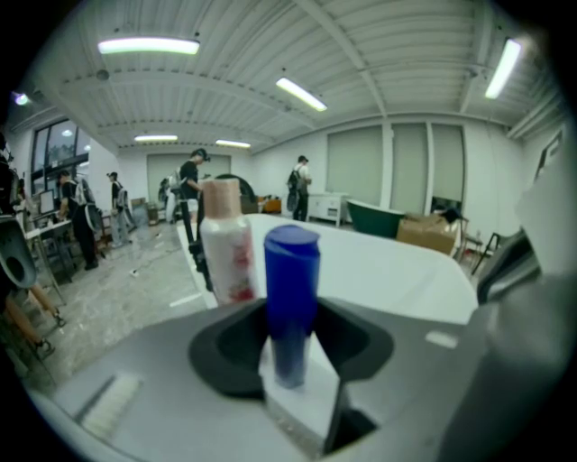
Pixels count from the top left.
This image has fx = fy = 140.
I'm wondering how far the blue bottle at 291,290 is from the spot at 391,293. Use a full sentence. The vector from the spot at 391,293 to the blue bottle at 291,290 has a length of 318 millimeters.
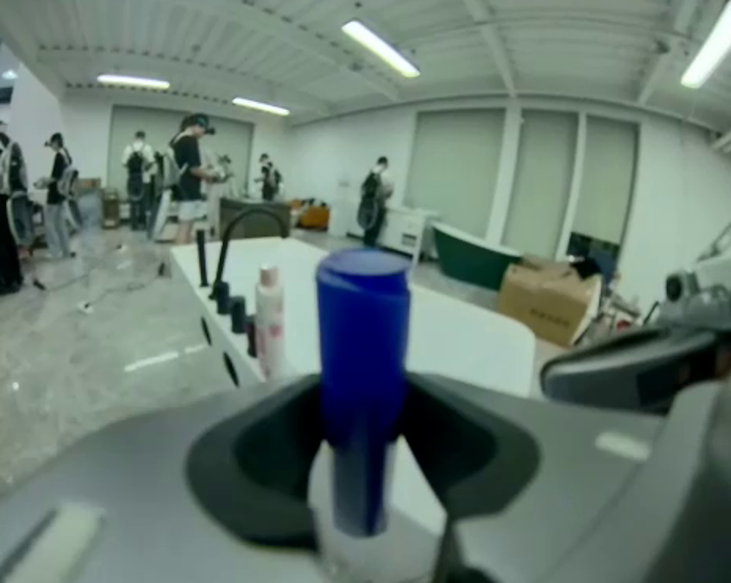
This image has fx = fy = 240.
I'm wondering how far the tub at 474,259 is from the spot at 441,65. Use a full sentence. The vector from the spot at 441,65 to the tub at 474,259 has a length of 2681 millimeters.
